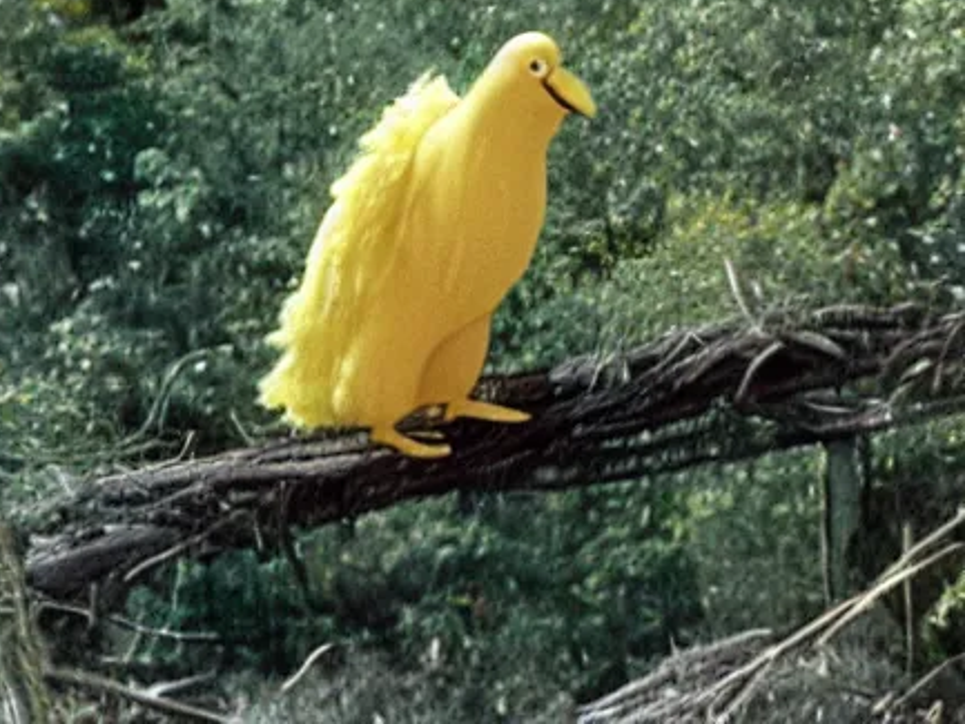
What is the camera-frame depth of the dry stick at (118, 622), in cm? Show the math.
Edge pixels: (36, 605), (219, 641)
Actual span across the view ≈ 16.2 cm
Apparent span = sqrt((219 - 36)^2 + (641 - 605)^2) = 187 px
Focal length ≈ 2520 px
Depth = focal length * actual span / apparent span = 2520 * 16.2 / 187 = 218.3 cm
